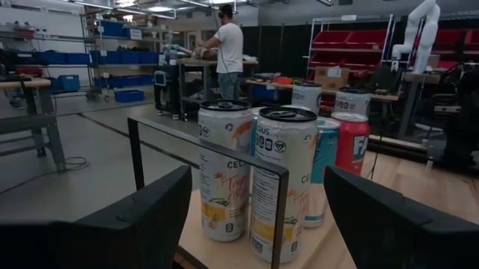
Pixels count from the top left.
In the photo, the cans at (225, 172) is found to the left of the gripper.
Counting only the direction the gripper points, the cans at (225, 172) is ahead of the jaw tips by 12 centimetres.
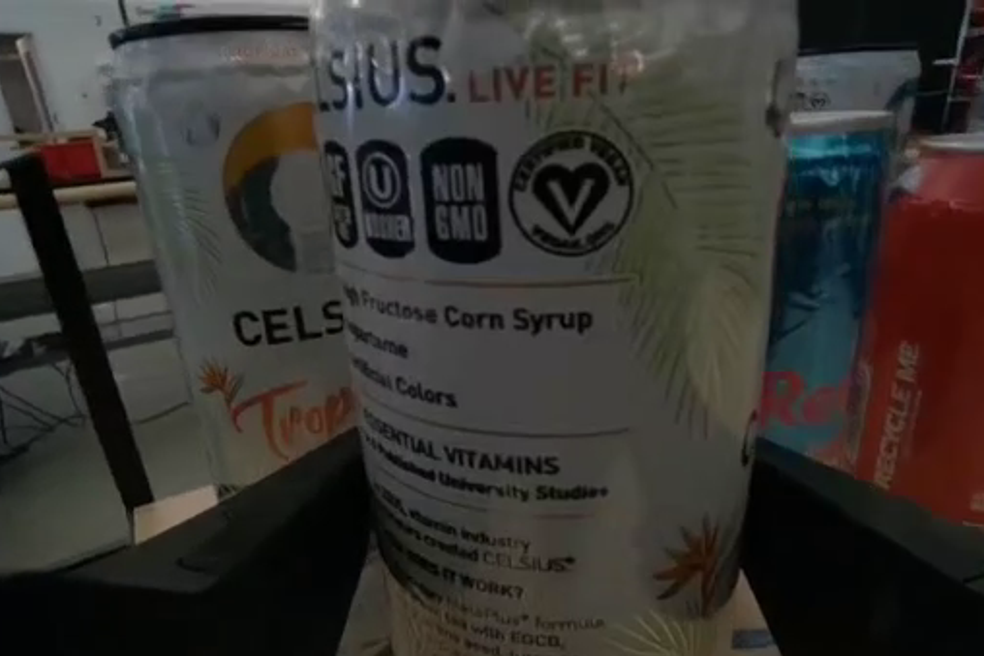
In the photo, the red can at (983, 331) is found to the right of the gripper.
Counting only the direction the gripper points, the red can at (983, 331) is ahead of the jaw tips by 7 centimetres.
